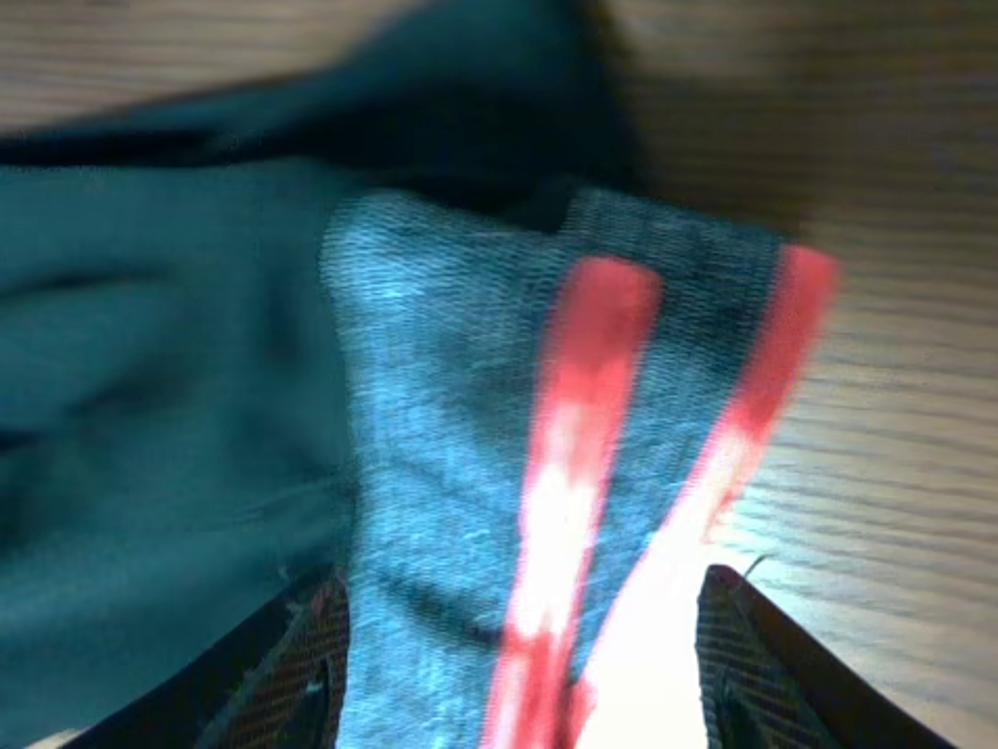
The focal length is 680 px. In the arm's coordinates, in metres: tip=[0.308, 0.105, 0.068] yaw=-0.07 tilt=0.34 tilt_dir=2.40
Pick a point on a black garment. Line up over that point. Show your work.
Black garment: at (109, 459)
Where the gripper would land: (575, 516)
Gap right in the picture ≈ -0.150 m
Gap up in the picture ≈ -0.017 m (as if seen from straight overhead; perspective puts the point's pixel above the landing spot)
Picture right, in the arm's axes = (cos(yaw), sin(yaw)) = (cos(-0.07), sin(-0.07)) = (0.998, -0.070)
Picture up, in the arm's axes = (-sin(yaw), cos(yaw)) = (0.070, 0.998)
Move = gap right × picture right + gap up × picture up = -0.150 × (0.998, -0.070) + (-0.017) × (0.070, 0.998) = (-0.151, -0.006) m
Goal = tip + move = (0.308, 0.105) + (-0.151, -0.006) = (0.157, 0.099) m
Length of the move = √((-0.151)² + (-0.006)²) = 0.151 m
Already lined up (within 0.02 m)? 0.151 ≥ 0.02, so no
